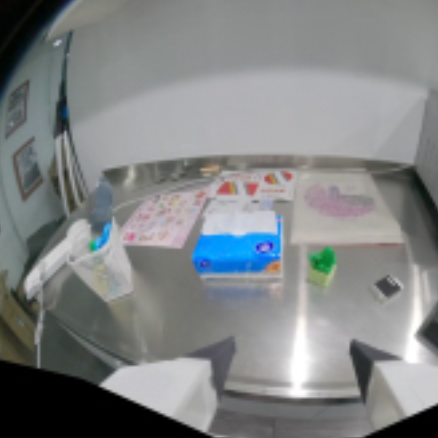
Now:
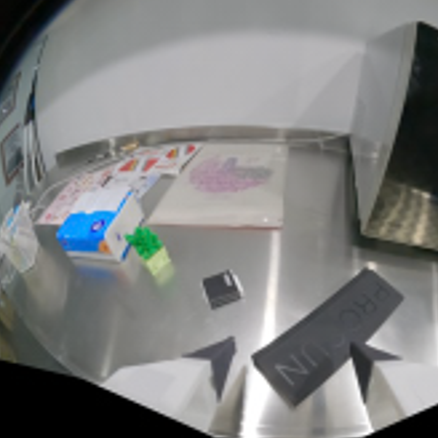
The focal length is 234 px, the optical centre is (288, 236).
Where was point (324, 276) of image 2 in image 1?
out of view
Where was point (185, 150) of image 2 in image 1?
[283, 177]
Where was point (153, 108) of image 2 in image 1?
[239, 132]
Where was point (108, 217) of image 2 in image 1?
[273, 239]
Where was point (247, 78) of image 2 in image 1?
[335, 114]
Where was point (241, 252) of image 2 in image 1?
[386, 262]
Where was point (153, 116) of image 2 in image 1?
[239, 140]
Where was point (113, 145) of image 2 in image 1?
[186, 166]
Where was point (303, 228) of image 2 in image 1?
[415, 243]
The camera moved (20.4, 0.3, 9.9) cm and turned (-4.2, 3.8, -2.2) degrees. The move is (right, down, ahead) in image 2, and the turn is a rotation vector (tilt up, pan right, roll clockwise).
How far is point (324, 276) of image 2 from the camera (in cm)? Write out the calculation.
In image 1: out of view, so can't triangulate
Depth: about 27.9 cm
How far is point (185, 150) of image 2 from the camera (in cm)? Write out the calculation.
In image 1: (283, 177)
Lens distortion: too large to triangulate
Depth: about 50.8 cm
